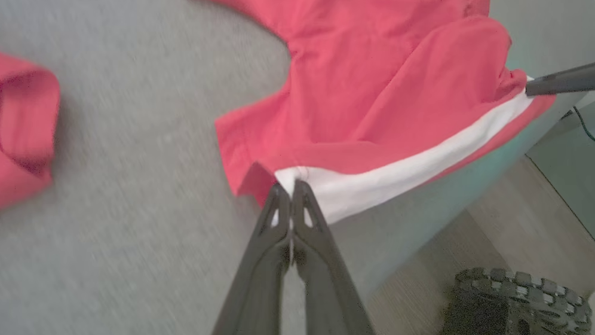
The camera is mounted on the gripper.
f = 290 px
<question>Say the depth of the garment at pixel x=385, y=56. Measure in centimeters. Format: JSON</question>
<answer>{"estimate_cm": 24.2}</answer>
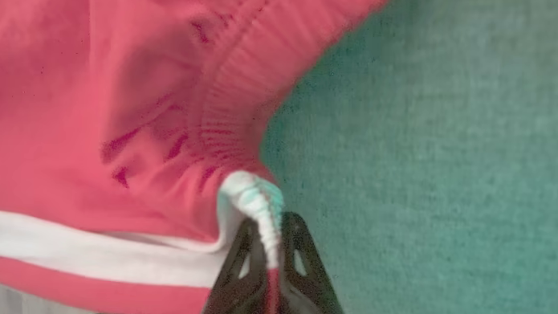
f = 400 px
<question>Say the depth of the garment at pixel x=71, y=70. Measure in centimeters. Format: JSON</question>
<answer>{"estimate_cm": 15.0}</answer>
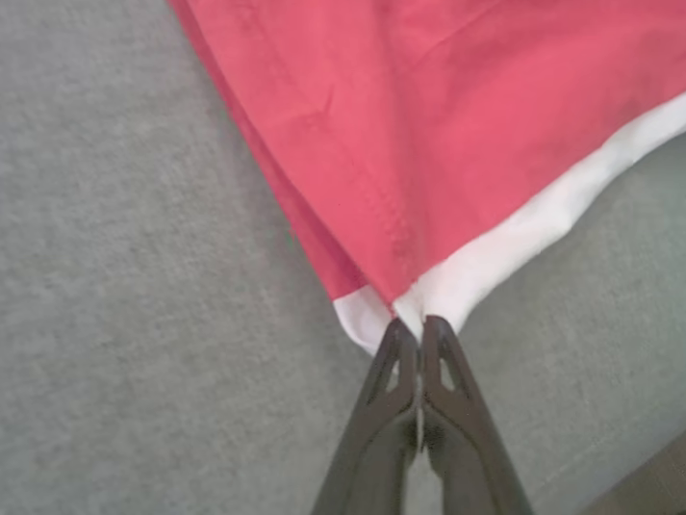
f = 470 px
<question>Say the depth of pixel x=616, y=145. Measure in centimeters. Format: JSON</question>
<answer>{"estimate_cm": 15.3}</answer>
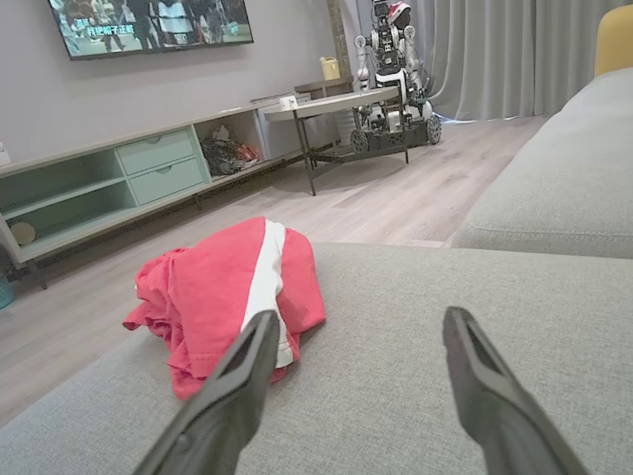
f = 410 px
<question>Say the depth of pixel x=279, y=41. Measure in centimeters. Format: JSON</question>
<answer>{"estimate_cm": 282.9}</answer>
